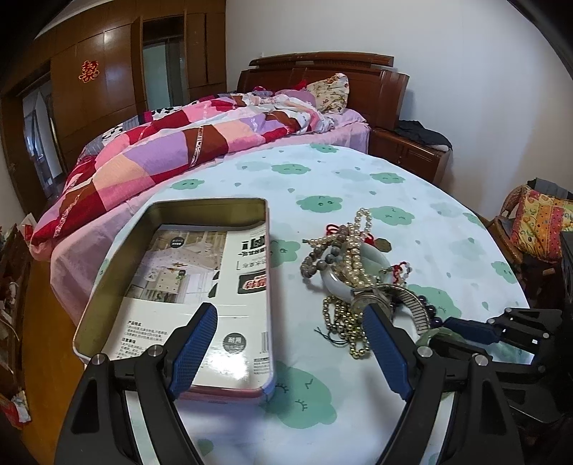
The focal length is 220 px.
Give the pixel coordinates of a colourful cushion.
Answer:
[537,225]

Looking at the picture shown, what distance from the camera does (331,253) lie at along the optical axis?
191 mm

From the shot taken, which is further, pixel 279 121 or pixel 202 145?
pixel 279 121

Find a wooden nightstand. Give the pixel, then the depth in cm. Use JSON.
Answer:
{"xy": [412, 153], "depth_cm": 116.4}

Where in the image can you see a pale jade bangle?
(336, 283)

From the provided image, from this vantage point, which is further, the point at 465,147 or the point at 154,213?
the point at 465,147

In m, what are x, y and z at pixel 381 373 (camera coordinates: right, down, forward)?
(0.072, 0.100, 0.140)

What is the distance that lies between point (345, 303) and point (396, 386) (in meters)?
0.12

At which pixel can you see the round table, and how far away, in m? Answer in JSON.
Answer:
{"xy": [358, 172], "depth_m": 0.384}

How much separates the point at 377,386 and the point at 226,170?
0.40 meters

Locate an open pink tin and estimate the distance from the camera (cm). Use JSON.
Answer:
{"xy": [107, 272], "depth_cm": 14.5}

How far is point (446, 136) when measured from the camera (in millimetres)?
1170

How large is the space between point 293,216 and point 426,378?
0.830 feet

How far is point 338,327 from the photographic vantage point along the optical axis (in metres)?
0.17

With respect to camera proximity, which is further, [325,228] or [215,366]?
[325,228]

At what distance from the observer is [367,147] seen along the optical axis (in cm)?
137.0

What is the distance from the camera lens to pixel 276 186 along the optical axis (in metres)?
0.34

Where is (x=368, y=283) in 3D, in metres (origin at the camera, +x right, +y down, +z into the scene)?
(0.071, 0.033, 0.185)

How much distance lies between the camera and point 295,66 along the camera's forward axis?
1618 mm

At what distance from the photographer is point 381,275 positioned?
0.19 m

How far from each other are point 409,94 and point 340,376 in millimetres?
1872

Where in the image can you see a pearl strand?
(358, 235)

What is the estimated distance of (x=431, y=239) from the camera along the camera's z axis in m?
0.26
